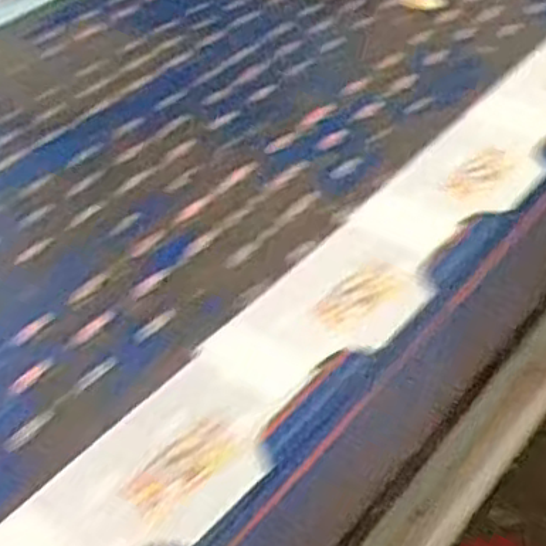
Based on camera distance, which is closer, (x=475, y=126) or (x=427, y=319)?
(x=427, y=319)

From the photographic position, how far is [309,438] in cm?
71.8

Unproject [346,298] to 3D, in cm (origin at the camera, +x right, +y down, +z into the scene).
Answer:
(7.3, 2.5, 82.8)

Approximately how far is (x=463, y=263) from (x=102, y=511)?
419mm

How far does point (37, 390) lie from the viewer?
79.8cm

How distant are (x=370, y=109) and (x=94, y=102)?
412 mm

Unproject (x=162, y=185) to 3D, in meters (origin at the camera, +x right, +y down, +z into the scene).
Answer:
(-0.135, -0.107, 1.026)

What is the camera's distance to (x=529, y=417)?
2.334 ft

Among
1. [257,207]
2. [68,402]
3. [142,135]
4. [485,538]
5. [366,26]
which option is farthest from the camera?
[485,538]

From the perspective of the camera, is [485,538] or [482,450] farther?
[485,538]

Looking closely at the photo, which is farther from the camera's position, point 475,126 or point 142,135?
point 142,135

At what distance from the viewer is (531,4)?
1268 millimetres

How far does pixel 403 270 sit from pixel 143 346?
0.27 m

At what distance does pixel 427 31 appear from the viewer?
4.038 feet

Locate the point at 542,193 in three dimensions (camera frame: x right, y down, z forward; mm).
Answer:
(295, -87, 910)

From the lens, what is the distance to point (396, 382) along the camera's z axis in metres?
0.74

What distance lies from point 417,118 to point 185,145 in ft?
0.98

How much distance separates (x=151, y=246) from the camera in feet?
3.05

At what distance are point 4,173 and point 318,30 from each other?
1.718 ft

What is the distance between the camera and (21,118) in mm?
1213

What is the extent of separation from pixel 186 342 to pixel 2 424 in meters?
0.18

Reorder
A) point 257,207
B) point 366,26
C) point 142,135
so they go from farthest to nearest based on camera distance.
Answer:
1. point 366,26
2. point 142,135
3. point 257,207

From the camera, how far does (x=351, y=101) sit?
3.622 feet
